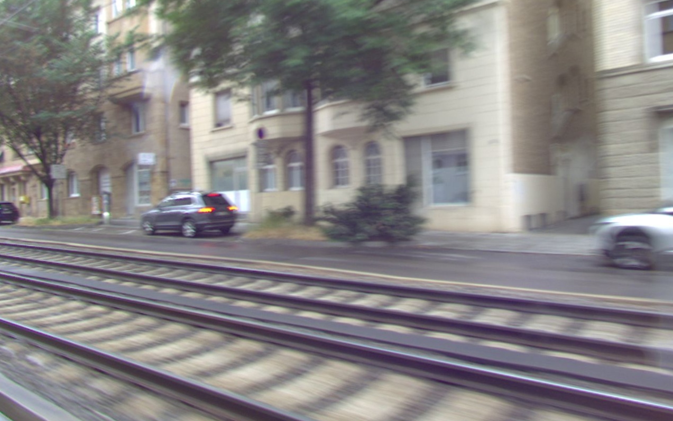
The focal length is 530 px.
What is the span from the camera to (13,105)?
84.4ft

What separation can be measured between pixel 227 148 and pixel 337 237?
1167 cm

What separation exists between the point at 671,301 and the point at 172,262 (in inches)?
399

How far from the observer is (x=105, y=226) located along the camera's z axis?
2770 centimetres

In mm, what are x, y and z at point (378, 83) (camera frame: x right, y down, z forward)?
(1012, -2925, 12406)

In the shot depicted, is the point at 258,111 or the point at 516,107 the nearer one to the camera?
the point at 516,107

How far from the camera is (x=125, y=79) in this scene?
27.8 metres

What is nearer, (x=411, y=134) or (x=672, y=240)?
(x=672, y=240)

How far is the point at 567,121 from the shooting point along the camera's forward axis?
2182 centimetres

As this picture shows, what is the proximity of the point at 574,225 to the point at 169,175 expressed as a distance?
20.8m

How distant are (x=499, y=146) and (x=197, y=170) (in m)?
15.8

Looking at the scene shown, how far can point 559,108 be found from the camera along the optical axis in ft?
71.9

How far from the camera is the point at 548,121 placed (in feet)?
65.5

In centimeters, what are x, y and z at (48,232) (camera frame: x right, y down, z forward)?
(-1350, 102, 2537)

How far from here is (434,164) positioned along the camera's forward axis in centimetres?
1895

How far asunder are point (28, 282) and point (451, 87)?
13.3 meters

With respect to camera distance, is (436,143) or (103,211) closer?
(436,143)

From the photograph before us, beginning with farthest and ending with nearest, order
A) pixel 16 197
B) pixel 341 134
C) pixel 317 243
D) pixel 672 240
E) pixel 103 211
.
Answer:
pixel 16 197 → pixel 103 211 → pixel 341 134 → pixel 317 243 → pixel 672 240

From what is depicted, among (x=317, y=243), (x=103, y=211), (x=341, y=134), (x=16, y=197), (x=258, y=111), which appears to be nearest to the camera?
(x=317, y=243)

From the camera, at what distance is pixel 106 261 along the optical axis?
13.5 metres

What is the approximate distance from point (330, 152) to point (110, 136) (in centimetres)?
1302

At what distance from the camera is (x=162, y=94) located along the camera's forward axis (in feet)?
95.3

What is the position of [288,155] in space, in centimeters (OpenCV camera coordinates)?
(-206, -233, 2296)
